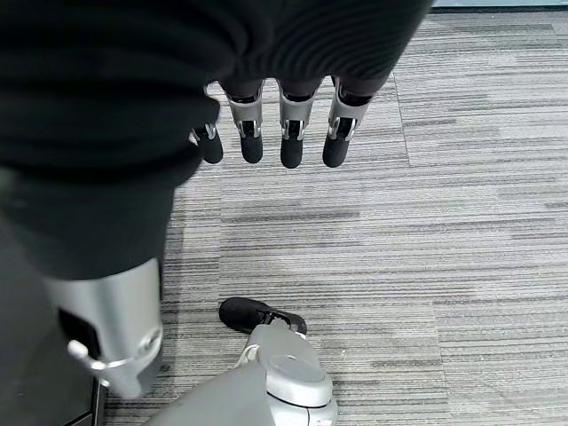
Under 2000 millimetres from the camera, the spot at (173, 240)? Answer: yes
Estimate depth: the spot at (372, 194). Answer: about 674 millimetres
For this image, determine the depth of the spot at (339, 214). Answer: about 664 millimetres
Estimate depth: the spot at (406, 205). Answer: about 662 millimetres
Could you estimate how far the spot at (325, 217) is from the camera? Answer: about 663 millimetres
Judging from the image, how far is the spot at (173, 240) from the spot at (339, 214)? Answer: about 399 millimetres
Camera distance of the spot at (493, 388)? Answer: about 554 millimetres
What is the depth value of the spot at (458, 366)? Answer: about 568 millimetres
